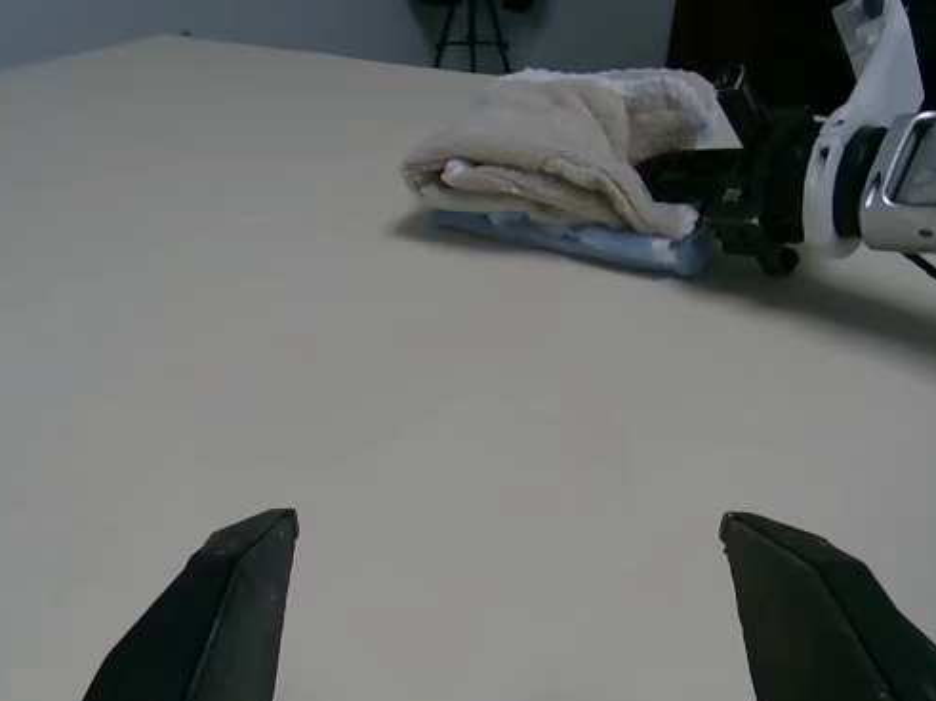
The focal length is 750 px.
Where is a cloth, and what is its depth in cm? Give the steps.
Position in the image: (549, 145)
Endpoints: (553, 221), (570, 74)
Size in the image = sqrt((570 - 553)**2 + (221 - 74)**2) = 148 px
Physical size ~ 9.0 cm
Depth = focal length * physical size / size in the image = 750 * 9.0 / 148 = 45.6 cm
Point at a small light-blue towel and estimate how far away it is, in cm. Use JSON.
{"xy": [631, 250], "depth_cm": 45.0}
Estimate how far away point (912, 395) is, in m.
0.368
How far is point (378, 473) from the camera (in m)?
0.335
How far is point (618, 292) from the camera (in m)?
0.466
